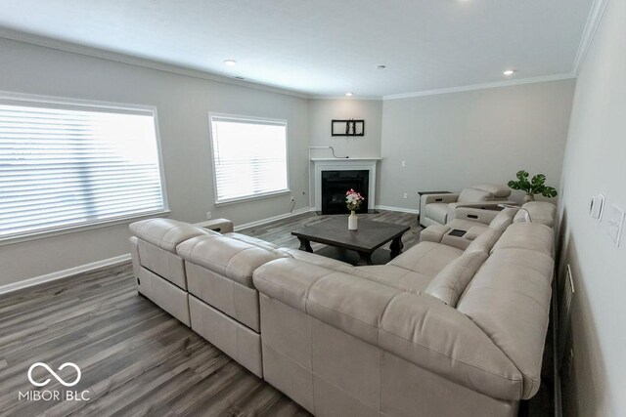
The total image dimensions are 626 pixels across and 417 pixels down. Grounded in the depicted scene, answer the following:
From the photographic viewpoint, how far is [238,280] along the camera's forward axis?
5.29ft

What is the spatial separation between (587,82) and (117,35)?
4647 millimetres

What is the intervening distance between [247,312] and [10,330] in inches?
87.7

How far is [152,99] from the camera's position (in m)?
3.80

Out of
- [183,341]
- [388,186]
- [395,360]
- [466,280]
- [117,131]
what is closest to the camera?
[395,360]

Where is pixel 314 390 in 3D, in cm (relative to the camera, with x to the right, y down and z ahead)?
(1, 91, 142)

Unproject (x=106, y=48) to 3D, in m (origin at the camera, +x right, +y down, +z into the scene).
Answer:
(-2.32, -1.80, 3.19)

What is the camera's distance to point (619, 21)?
4.97 feet

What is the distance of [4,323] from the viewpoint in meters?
2.41

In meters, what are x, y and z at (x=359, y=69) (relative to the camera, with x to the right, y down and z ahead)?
(0.67, -2.01, 4.12)

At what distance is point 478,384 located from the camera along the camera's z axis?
849 millimetres

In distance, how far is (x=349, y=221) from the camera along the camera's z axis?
3.63 metres

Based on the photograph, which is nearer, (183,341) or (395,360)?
(395,360)

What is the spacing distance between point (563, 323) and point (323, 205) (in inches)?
197

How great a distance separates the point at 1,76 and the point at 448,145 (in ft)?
21.1

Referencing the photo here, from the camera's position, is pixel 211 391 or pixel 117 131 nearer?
pixel 211 391

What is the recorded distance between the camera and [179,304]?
2221 millimetres

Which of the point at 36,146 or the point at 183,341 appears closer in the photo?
the point at 183,341

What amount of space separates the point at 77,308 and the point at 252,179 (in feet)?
10.8

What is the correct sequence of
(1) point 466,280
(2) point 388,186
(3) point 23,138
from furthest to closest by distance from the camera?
(2) point 388,186 → (3) point 23,138 → (1) point 466,280

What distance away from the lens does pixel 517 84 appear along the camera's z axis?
4.84m

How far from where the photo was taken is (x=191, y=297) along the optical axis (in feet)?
6.87

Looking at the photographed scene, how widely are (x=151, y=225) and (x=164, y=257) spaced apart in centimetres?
37
